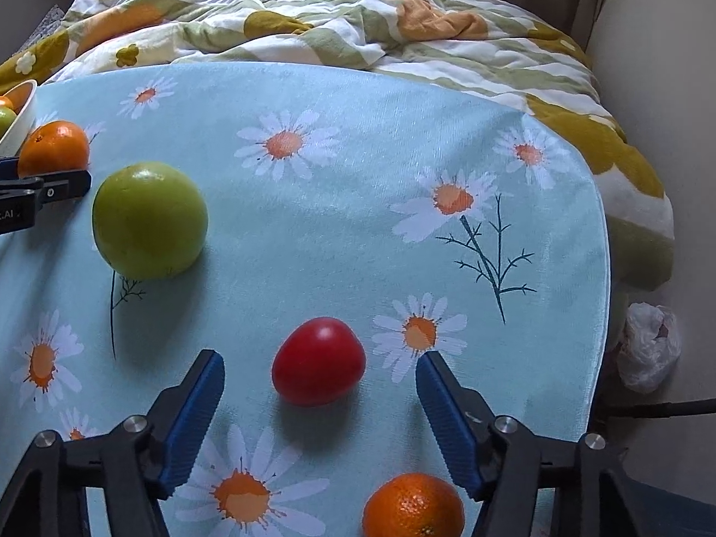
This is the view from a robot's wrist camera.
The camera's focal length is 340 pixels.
Q: Which horizontal direction in the image must a gripper holding the red tomato seen at [318, 365] go to deliver it to the smooth round green apple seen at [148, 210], left or right? Format: JSON
A: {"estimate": "left"}
Q: Sliding the smooth round green apple away from the red tomato seen at [318, 365]? Push it left or right, as the camera sees it? Format: JSON
A: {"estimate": "left"}
